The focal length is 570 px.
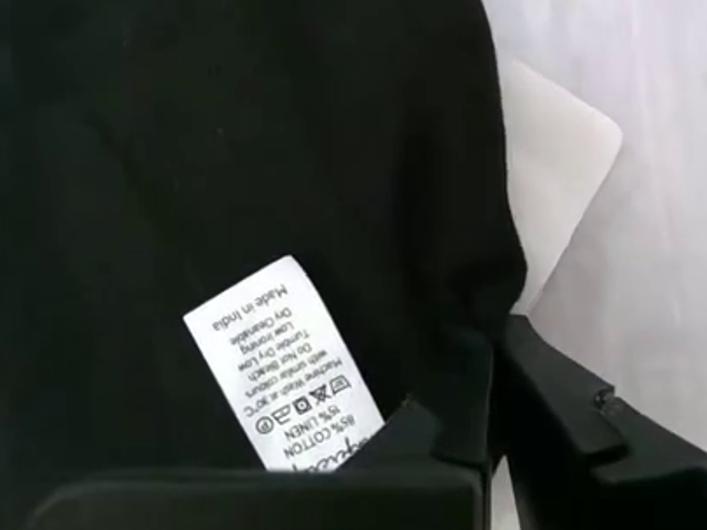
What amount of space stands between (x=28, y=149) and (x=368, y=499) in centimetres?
12.1

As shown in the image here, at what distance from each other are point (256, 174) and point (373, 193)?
0.081 ft

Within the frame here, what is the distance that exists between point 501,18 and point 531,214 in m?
0.039

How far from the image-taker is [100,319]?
0.126 meters

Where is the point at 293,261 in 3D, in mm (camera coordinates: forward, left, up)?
(118, 12, 1)

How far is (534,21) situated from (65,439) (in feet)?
0.415

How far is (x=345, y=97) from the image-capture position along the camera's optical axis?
0.117m

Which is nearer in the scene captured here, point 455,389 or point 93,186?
point 455,389

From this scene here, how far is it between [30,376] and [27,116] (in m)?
0.054

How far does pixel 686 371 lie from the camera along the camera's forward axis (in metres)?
0.104

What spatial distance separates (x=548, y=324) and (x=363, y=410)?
40mm

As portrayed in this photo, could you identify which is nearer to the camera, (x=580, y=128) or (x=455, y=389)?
(x=455, y=389)

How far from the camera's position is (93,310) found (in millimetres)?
126

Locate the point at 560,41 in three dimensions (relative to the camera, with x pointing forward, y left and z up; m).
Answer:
(0.105, -0.040, 0.044)

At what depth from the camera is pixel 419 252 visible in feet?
0.375

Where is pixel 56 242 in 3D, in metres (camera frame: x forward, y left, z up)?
(0.127, 0.061, 0.005)

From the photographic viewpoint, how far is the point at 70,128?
12.7 centimetres

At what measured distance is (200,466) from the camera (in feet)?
0.397

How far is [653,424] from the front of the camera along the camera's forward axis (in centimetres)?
6.3

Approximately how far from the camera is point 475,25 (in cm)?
11.1

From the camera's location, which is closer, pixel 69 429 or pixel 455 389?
pixel 455 389
